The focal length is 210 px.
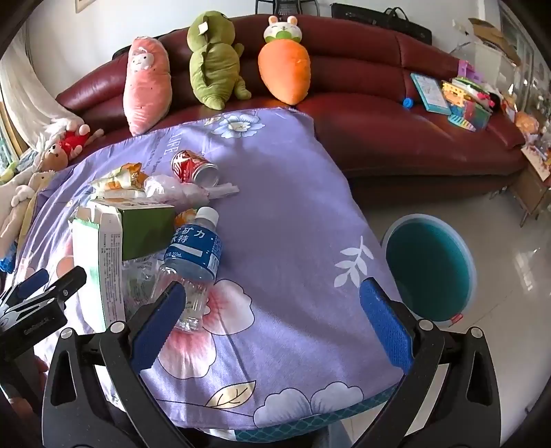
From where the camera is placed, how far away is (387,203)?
0.783 meters

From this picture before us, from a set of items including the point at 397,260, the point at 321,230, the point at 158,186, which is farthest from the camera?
the point at 397,260

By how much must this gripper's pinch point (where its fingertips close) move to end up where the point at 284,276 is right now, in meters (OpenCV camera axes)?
(0.012, 0.027, 0.117)

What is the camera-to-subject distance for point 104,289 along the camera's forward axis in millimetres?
160

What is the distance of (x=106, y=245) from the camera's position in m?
0.164

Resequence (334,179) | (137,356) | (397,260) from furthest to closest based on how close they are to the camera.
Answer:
1. (397,260)
2. (334,179)
3. (137,356)

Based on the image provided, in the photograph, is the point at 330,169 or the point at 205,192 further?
the point at 330,169

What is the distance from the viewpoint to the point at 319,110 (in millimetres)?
715

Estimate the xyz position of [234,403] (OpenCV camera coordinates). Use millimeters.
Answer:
(-39, 182, 153)

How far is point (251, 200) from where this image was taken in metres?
0.328

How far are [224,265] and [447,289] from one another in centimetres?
46.1

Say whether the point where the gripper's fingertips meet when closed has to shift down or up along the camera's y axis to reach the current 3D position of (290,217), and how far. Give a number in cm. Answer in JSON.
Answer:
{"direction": "up", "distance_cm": 4.4}

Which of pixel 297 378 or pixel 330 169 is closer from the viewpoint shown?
pixel 297 378

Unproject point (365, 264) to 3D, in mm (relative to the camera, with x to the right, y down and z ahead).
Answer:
(118, 53, 247)

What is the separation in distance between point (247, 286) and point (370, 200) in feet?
2.253

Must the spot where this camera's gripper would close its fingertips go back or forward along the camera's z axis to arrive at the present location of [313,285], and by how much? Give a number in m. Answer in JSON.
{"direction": "forward", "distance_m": 0.107}

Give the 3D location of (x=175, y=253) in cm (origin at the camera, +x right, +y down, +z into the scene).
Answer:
(-10.1, 3.2, 20.3)

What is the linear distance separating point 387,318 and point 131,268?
25.1cm

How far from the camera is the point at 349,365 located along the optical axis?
175 mm

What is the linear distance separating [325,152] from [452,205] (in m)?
1.080

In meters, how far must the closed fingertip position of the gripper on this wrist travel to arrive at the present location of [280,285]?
0.116

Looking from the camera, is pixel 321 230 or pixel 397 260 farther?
pixel 397 260

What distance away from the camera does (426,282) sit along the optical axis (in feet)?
1.346

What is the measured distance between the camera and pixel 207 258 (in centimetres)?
21.2

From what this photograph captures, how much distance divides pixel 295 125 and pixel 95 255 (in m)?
0.488

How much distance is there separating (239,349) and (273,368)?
4.2 cm

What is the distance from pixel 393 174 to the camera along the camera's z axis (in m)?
0.658
